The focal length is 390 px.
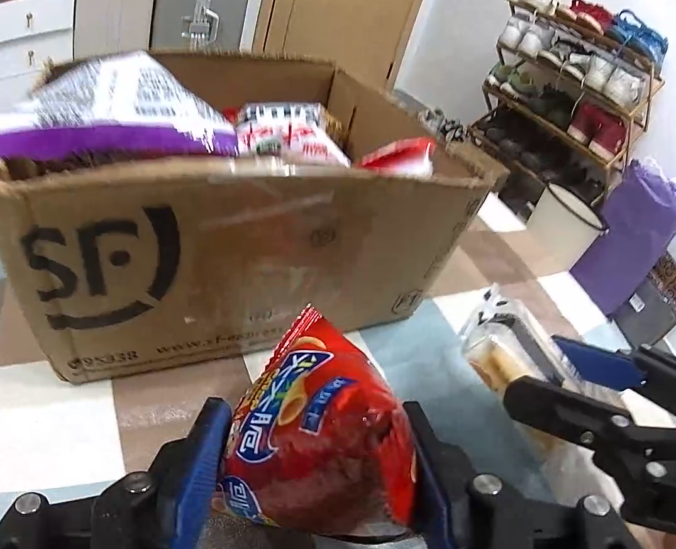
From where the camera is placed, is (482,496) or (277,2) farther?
(277,2)

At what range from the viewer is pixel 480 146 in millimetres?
1873

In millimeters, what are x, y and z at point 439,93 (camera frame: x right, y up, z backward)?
(702, 1242, -2377)

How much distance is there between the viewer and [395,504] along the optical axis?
0.254 feet

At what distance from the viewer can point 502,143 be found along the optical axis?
5.621 ft

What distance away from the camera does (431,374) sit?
9.09 inches

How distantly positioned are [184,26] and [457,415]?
5.935 feet

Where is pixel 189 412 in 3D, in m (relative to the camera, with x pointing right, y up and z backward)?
(-0.073, -0.068, -0.173)

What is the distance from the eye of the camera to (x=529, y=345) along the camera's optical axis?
0.509 feet

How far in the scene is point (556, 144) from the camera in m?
1.623

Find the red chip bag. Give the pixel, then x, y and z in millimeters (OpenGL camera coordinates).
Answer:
(323,437), at (-3, -38, -85)

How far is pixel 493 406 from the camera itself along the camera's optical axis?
0.226 metres

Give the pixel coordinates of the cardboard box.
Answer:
(210,267)

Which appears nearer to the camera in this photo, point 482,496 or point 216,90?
point 482,496

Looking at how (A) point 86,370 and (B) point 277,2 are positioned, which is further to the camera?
(B) point 277,2

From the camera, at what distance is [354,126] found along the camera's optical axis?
286 mm

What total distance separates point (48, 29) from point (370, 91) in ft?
5.707

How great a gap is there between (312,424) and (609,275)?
5.535ft

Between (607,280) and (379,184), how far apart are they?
5.375ft
